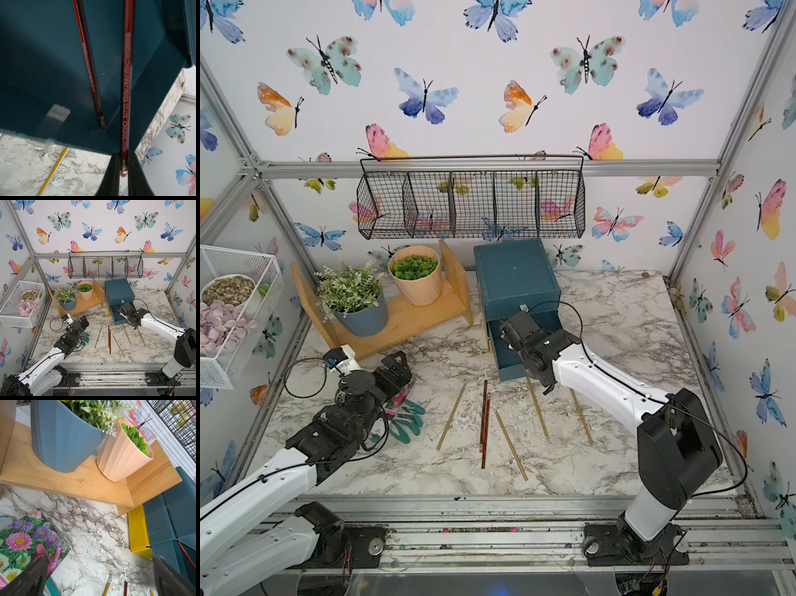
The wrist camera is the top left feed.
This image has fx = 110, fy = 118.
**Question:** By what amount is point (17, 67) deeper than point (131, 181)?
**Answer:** Around 0.040 meters

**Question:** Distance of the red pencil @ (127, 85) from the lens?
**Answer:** Around 0.072 meters

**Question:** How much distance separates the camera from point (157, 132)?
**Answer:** Around 0.444 meters

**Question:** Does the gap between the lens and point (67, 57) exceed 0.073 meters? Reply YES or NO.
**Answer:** YES

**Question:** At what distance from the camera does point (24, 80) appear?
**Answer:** Around 0.108 meters

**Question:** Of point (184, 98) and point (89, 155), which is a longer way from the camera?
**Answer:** Point (184, 98)

